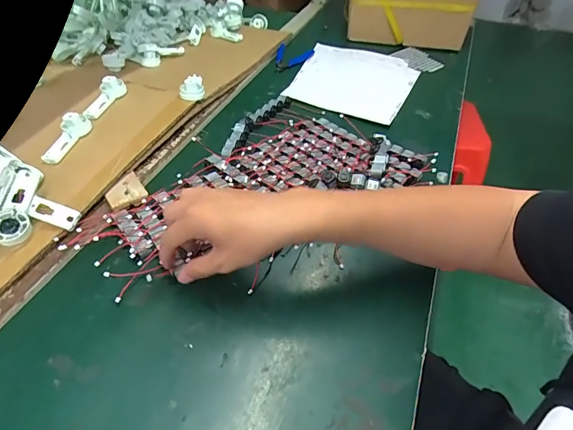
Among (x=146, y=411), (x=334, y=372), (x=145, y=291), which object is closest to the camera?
(x=146, y=411)

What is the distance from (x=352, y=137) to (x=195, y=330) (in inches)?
14.72

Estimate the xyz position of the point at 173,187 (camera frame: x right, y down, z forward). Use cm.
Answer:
(-14.9, -3.6, 51.0)

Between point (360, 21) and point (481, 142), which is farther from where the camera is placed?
point (481, 142)

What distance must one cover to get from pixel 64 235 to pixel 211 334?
21.4 centimetres

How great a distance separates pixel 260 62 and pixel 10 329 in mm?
625

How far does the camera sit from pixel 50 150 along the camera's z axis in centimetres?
53.8

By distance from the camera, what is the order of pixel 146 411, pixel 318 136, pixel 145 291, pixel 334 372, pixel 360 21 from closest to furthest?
pixel 146 411
pixel 334 372
pixel 145 291
pixel 318 136
pixel 360 21

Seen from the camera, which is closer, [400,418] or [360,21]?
[400,418]

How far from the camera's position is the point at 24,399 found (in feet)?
1.106

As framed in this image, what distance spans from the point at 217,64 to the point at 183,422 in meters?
0.640

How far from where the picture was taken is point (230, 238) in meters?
0.354

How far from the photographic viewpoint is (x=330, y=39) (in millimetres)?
936

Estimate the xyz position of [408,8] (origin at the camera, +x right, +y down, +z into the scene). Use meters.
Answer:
(0.275, -0.465, 0.872)

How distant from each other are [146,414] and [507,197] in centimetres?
39.9

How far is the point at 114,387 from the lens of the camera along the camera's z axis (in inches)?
13.77

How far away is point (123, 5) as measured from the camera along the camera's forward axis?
0.805m

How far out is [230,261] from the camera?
360 mm

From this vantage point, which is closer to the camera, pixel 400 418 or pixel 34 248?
pixel 400 418

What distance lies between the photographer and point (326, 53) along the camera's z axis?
833 millimetres

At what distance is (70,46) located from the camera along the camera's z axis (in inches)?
28.26

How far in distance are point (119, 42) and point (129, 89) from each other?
21.7 cm

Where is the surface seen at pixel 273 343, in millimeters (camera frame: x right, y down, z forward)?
(-13, 129, 389)
